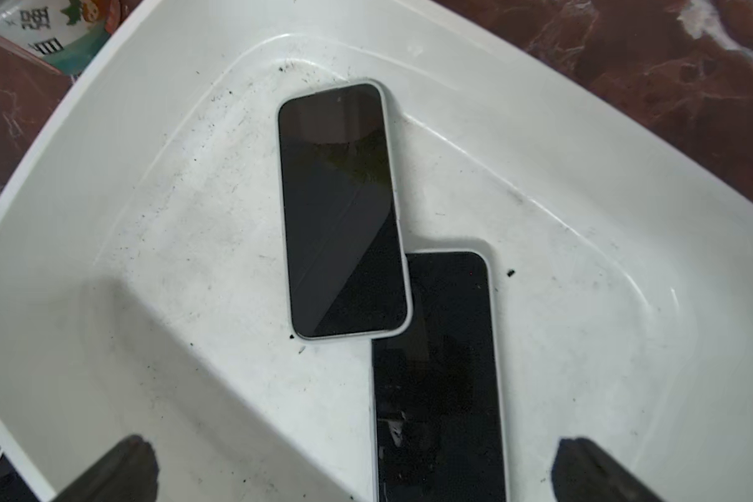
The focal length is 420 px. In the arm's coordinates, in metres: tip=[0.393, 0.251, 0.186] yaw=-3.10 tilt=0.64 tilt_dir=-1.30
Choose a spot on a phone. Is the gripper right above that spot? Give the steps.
Phone: at (349, 277)
Spot straight below the gripper: (400, 351)
Offset right in the image ≈ -0.029 m
Offset up in the image ≈ 0.041 m
Image right, in the arm's axes = (cos(yaw), sin(yaw)) = (cos(-3.10), sin(-3.10)) = (-0.999, -0.042)
Image up, in the arm's axes = (-sin(yaw), cos(yaw)) = (0.042, -0.999)
Move = offset right × image right + offset up × image up = -0.029 × (-0.999, -0.042) + 0.041 × (0.042, -0.999) = (0.031, -0.040) m
Target = tip + move = (0.393, 0.251) + (0.031, -0.040) = (0.424, 0.211) m
Length of the move = √(0.031² + (-0.040)²) = 0.051 m
Lined up (within 0.02 m)? 0.051 ≥ 0.02, so no
